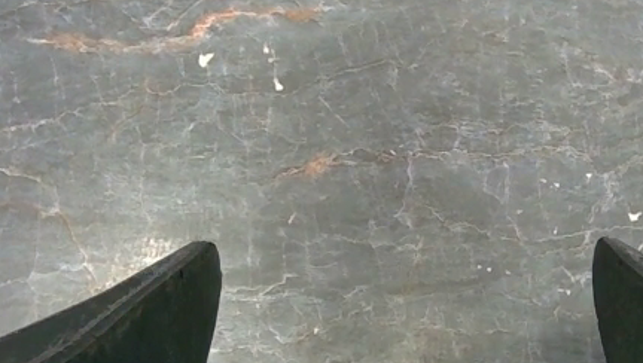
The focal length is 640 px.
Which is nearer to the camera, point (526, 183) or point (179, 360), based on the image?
point (179, 360)

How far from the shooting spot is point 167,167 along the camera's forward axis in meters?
0.41

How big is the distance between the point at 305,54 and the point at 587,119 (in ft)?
0.67

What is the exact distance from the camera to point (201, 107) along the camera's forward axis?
0.41 m

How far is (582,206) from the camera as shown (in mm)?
436

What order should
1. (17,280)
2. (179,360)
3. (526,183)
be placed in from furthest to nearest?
1. (526,183)
2. (17,280)
3. (179,360)

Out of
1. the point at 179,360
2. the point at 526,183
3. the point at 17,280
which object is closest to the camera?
the point at 179,360

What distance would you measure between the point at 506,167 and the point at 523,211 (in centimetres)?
3.3

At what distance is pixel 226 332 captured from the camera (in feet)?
1.33

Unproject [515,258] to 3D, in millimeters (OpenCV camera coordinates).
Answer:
(133, 53, 428)

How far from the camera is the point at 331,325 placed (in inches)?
16.21

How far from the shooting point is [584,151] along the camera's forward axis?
0.44 metres

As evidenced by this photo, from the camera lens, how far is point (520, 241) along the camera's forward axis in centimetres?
42.9

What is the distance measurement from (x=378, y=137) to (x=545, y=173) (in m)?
0.12

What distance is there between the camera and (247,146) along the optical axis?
0.41 m

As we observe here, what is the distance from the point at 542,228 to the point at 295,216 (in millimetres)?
170

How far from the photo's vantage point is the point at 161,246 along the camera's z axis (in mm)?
405

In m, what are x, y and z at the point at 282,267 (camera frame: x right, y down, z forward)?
(-0.023, 0.054, 0.412)

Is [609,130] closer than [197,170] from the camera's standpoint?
No

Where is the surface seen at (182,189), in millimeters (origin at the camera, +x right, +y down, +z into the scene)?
(-83, 5, 409)

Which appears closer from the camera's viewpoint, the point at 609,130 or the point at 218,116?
the point at 218,116

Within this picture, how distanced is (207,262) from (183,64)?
290 millimetres
